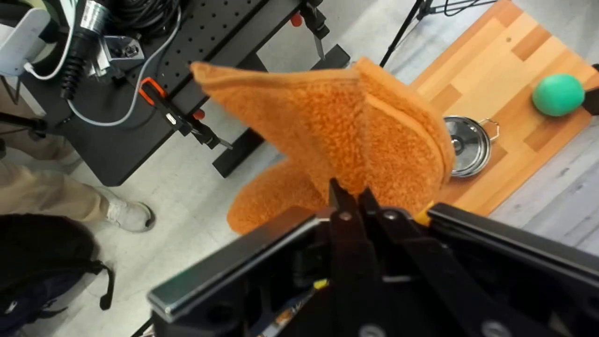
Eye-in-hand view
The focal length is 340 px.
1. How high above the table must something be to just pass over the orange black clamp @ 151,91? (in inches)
It reaches 6.7 inches.
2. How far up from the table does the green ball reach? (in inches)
I'd say 1.5 inches.
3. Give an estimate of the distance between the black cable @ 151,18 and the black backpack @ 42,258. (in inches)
Roughly 32.3 inches in a straight line.
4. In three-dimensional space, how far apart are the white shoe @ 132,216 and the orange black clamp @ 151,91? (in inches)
Close to 29.5 inches.
